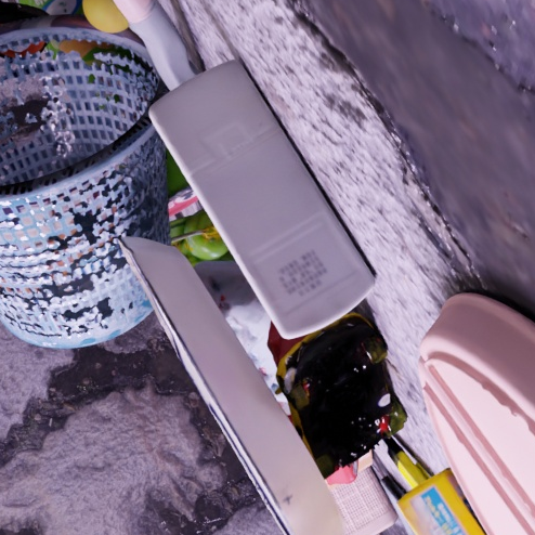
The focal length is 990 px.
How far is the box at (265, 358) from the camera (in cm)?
74.6
